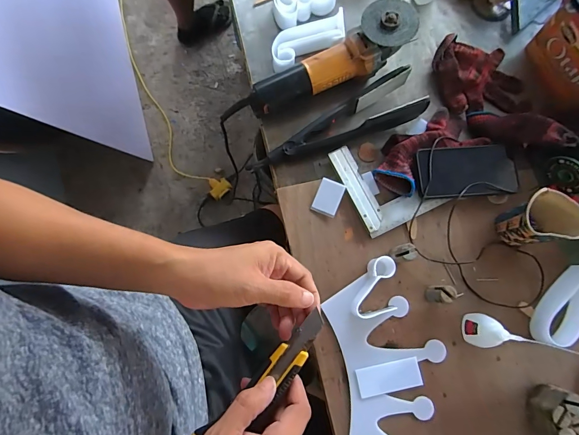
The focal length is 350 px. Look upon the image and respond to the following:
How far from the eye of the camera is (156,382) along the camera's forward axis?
35.9 cm

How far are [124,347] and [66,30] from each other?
1.215 metres

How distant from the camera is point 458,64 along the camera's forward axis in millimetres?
613

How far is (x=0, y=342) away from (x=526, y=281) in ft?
2.084

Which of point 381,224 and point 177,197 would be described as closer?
point 381,224

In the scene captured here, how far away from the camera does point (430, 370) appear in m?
0.506

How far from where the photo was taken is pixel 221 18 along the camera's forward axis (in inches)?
56.64

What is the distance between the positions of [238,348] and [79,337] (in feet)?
0.840

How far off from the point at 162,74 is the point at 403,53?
108.2 centimetres

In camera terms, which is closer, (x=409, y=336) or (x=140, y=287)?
(x=140, y=287)

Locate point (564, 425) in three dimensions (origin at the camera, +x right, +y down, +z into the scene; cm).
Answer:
(35.7, 26.9, 44.8)

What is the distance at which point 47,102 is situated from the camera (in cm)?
96.1

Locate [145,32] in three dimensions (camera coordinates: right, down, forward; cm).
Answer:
(-59.2, -76.2, 142.1)

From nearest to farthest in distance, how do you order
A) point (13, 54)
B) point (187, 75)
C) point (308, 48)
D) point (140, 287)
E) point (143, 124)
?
point (140, 287) < point (308, 48) < point (13, 54) < point (143, 124) < point (187, 75)

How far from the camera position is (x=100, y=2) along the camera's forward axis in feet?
4.182

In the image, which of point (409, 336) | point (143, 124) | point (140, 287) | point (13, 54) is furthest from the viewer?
point (143, 124)

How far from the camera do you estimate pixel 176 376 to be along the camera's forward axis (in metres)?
0.414

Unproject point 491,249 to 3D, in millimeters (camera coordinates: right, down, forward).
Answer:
(317, 50, 542)

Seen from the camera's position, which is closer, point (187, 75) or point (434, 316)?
point (434, 316)

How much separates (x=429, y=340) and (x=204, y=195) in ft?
3.184

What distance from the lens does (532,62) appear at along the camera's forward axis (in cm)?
63.2

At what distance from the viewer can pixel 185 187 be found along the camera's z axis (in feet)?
4.264

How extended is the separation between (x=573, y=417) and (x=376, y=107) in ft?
1.737
